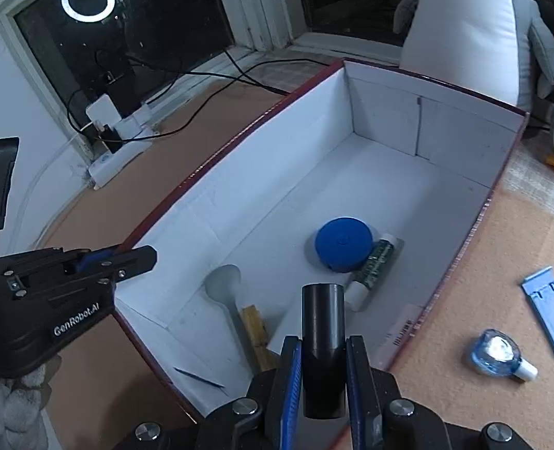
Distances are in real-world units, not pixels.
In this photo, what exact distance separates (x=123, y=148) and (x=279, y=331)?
1.335ft

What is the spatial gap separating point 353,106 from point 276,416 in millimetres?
334

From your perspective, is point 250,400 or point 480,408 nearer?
point 250,400

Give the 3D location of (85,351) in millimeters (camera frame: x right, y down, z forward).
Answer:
(-217, 129, 287)

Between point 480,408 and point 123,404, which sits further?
point 123,404

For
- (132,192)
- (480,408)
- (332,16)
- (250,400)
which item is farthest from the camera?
(332,16)

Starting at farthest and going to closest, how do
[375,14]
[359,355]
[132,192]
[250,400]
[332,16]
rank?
[375,14] → [332,16] → [132,192] → [359,355] → [250,400]

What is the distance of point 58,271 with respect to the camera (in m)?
0.184

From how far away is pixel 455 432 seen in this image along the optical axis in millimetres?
59

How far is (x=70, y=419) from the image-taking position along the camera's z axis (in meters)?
0.242

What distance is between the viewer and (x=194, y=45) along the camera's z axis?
56.3cm

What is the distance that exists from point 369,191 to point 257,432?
0.894ft

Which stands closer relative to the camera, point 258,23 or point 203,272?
point 203,272

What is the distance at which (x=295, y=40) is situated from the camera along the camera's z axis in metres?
0.593

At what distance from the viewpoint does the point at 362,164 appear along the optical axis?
1.091 feet

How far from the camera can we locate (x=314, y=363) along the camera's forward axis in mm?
106

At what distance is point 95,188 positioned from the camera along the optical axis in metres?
0.464

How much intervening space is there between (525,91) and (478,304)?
25.2 centimetres

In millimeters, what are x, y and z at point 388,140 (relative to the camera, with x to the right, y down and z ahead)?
(121, -97, 335)

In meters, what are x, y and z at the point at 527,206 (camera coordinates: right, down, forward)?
(0.249, -0.027, 0.249)

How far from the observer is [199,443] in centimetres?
5.9

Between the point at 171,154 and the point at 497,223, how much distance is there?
0.427 m

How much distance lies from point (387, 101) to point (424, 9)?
0.437 ft
